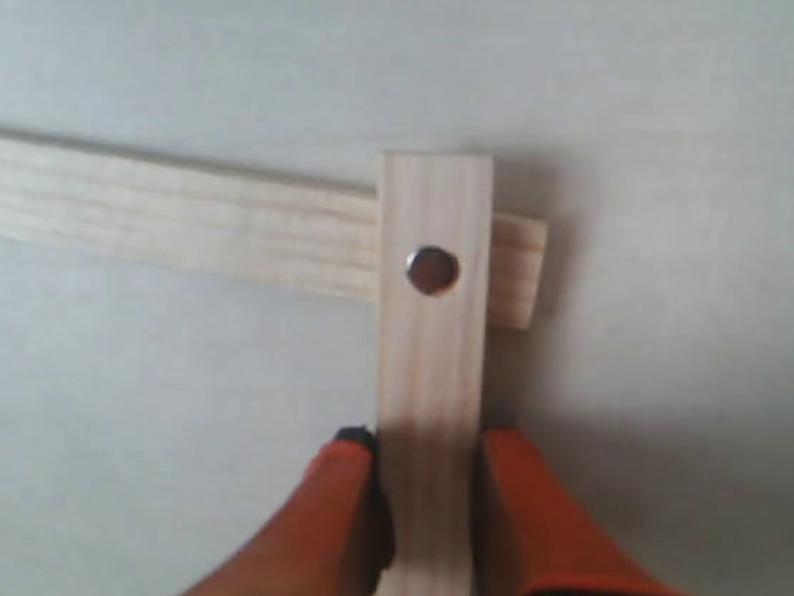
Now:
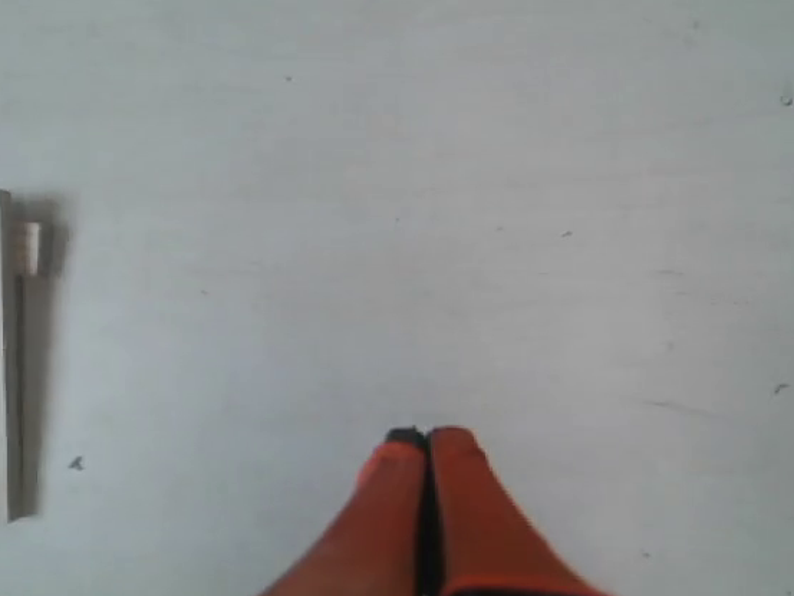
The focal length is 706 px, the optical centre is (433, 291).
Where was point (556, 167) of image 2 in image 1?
out of view
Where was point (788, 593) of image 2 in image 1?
out of view
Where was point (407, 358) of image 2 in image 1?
out of view
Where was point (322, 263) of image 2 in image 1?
out of view
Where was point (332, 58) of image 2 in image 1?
out of view
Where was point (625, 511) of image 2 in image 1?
out of view
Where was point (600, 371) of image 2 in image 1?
out of view
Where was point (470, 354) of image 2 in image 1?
out of view
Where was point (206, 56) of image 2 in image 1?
out of view
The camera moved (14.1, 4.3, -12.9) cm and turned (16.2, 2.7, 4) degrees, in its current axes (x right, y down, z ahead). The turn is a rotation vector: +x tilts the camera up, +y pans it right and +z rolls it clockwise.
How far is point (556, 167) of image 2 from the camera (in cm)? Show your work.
In image 1: out of view, so can't triangulate
Estimated depth ≈ 22.9 cm
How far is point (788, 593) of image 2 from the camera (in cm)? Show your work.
In image 1: out of view, so can't triangulate
Estimated depth ≈ 21.7 cm
